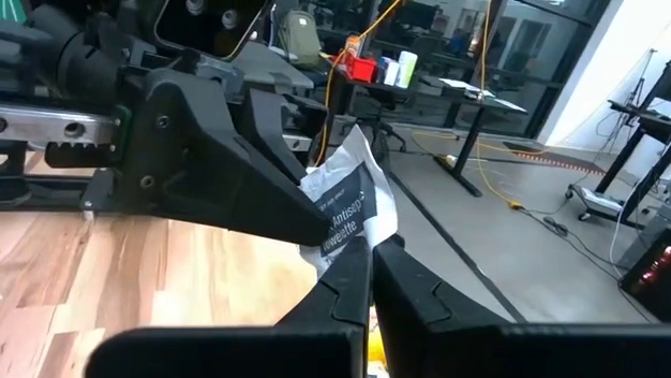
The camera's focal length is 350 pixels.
<question>Tell me the distance from the viewpoint to the white towelette packet at (352, 206). [m] Use a full sentence.</question>
<answer>The range from the camera to the white towelette packet at (352, 206) is 0.12 meters.</answer>
<question>In three-dimensional space, how far apart are the white towelette packet at (352, 206) and the spot at (398, 71) in m? Use a full sentence.</question>
<answer>The distance of the white towelette packet at (352, 206) from the spot at (398, 71) is about 2.28 meters.</answer>
<question>How far is the spot at (566, 296) from the spot at (451, 362) in m? Use a full sentence.</question>
<answer>The spot at (566, 296) and the spot at (451, 362) sit about 2.54 meters from each other.</answer>
<question>What's the distance from my viewpoint to the spot at (555, 62) in m? Use a full sentence.</question>
<answer>The spot at (555, 62) lies at roughly 4.47 meters from the camera.</answer>
<question>How far away does the spot at (635, 264) sit from the point where this was shot in m? Use a full sentence.</question>
<answer>The z-distance from the camera to the spot at (635, 264) is 2.25 meters.</answer>
<question>Need depth of the spot at (566, 296) from the camera. [m] Use a full sentence.</question>
<answer>The camera sees the spot at (566, 296) at a depth of 2.08 meters.</answer>
<question>Could you estimate how far the spot at (398, 71) is from the camera in m? Use a full sentence.</question>
<answer>The estimated depth of the spot at (398, 71) from the camera is 2.23 meters.</answer>
<question>Estimate, in the real 3D scene, the distance from the spot at (635, 264) to the spot at (423, 238). [m] Use a full sentence.</question>
<answer>The straight-line distance between the spot at (635, 264) and the spot at (423, 238) is 1.41 meters.</answer>
